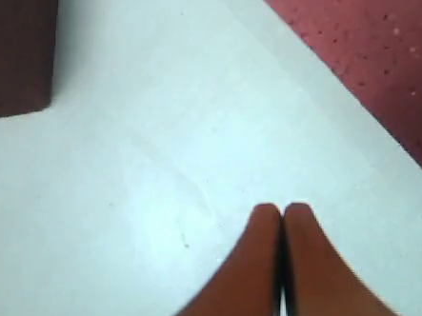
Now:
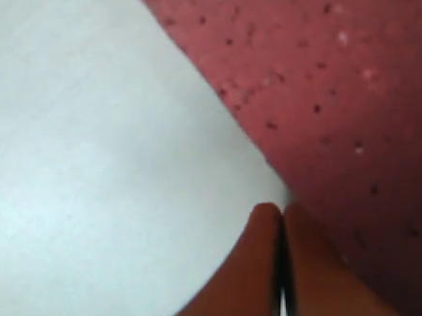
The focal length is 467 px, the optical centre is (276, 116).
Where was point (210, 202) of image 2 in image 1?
[364, 121]
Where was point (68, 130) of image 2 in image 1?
[269, 81]
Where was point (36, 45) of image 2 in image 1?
[248, 29]
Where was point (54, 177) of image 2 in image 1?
[262, 113]
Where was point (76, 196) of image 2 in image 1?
[276, 124]
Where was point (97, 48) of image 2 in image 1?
[284, 25]
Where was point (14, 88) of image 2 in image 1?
[236, 58]
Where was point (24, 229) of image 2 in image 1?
[245, 149]
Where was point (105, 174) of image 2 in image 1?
[293, 108]
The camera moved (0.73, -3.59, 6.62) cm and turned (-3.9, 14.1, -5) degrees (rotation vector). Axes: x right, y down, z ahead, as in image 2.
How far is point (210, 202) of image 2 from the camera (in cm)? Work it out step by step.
In image 1: (364, 121)
Lens distortion: small
With the camera's turn undone = (364, 121) rotated by (3.9, -14.1, 5) degrees = (249, 92)
Parallax in y = 92 - 202 = -110 px
Pixels from centre = 92 - 116 = -24 px
Depth = (focal length * move down - pixels from centre * move ahead) / parallax = (467 * (-3.59) - (-24) * 6.62) / (-110) = (-1676.53 - (-158.88)) / (-110) = -1517.65 / (-110) = 13.8 cm
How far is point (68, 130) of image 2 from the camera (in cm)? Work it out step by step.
In image 1: (269, 81)
Lens distortion: small
With the camera's turn undone = (269, 81) rotated by (3.9, -14.1, 5) degrees = (156, 41)
Parallax in y = 41 - 130 = -89 px
Pixels from centre = 41 - 116 = -75 px
Depth = (focal length * move down - pixels from centre * move ahead) / parallax = (467 * (-3.59) - (-75) * 6.62) / (-89) = (-1676.53 - (-496.5)) / (-89) = -1180.03 / (-89) = 13.3 cm
